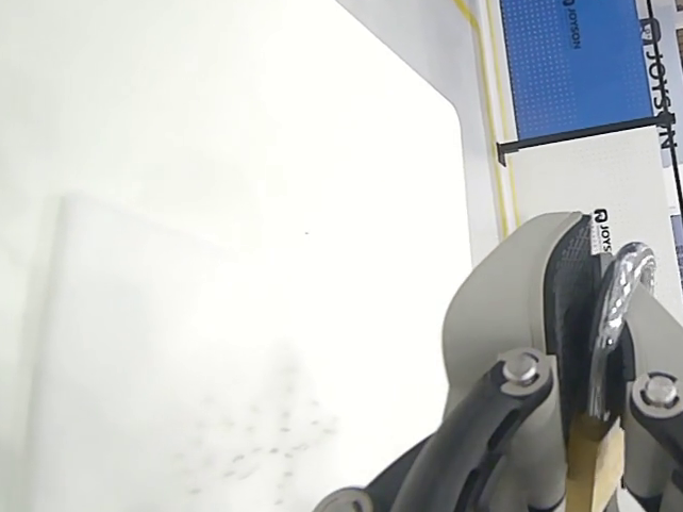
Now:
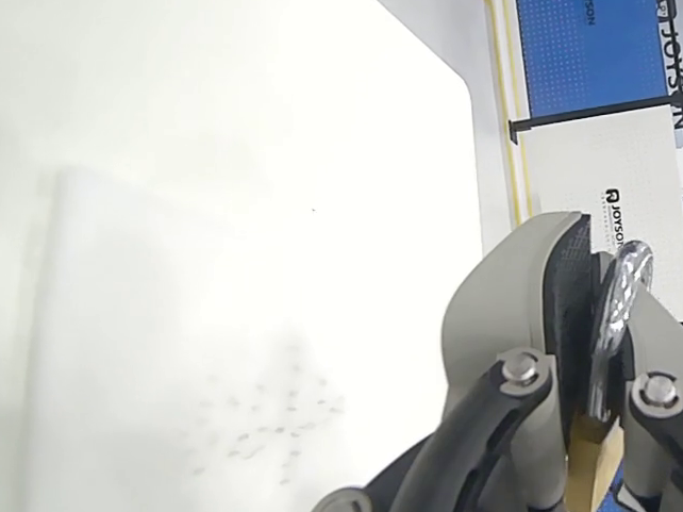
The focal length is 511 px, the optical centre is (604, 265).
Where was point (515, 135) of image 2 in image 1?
[503, 157]
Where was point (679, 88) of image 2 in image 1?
[664, 109]
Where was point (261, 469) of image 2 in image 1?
[256, 490]
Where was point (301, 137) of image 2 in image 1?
[296, 162]
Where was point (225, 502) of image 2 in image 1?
out of view
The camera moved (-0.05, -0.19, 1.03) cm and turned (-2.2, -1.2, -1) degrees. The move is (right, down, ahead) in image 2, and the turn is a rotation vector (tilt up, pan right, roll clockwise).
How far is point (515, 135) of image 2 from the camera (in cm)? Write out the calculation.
Match in image 1: (503, 157)
Lens distortion: small
With the camera's turn undone = (503, 157) rotated by (2.2, 1.2, 1) degrees = (515, 135)
Disparity in x = 515 - 515 = 0 px, too small to triangulate
Depth ≈ 323.6 cm
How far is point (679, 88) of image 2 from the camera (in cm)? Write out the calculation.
Match in image 1: (664, 109)
Lens distortion: small
With the camera's turn undone = (664, 109) rotated by (2.2, 1.2, 1) degrees = (679, 88)
Disparity in x = 679 - 679 = 0 px, too small to triangulate
Depth ≈ 315.3 cm
